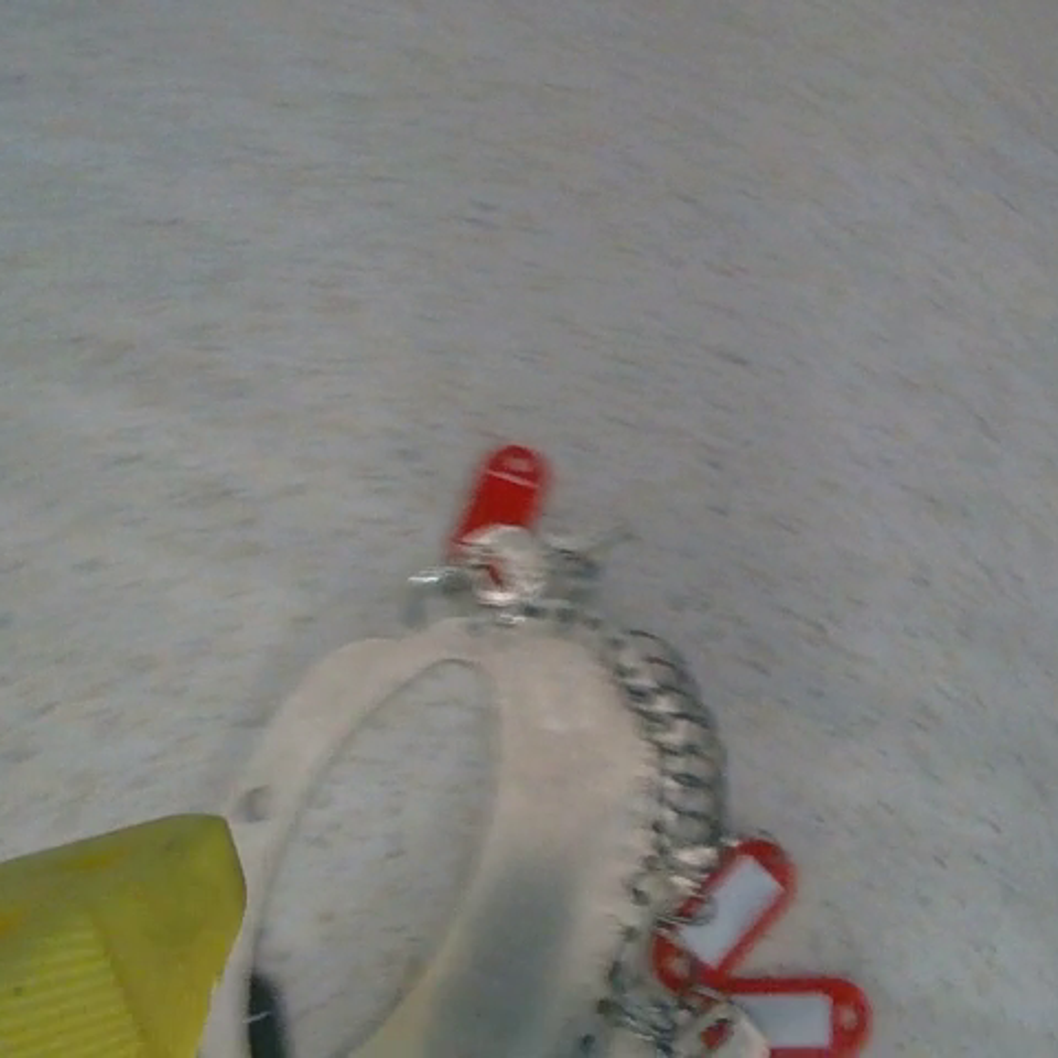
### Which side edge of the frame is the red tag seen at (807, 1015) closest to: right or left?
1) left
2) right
2) right

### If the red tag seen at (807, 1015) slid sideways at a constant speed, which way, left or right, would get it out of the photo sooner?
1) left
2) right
2) right

